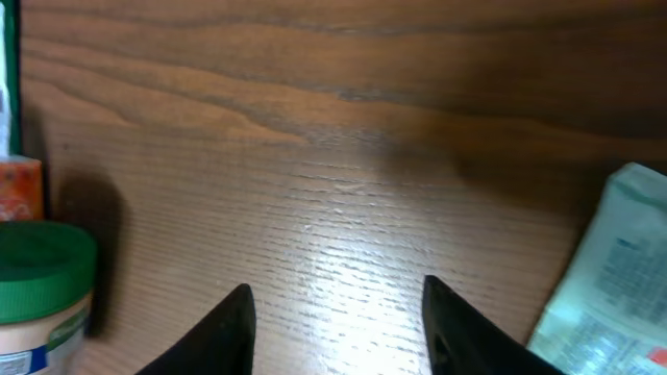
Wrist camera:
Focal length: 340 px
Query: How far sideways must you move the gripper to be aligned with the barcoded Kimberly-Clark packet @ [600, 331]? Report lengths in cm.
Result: Right 9.1 centimeters
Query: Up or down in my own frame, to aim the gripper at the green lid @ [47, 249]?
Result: Down
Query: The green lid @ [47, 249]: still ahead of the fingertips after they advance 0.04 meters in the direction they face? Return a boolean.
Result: True
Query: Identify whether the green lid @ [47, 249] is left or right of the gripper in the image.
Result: Left
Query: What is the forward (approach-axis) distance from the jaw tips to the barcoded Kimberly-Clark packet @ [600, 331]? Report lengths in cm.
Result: 1.1 centimeters
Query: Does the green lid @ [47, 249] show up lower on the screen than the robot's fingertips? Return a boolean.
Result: False
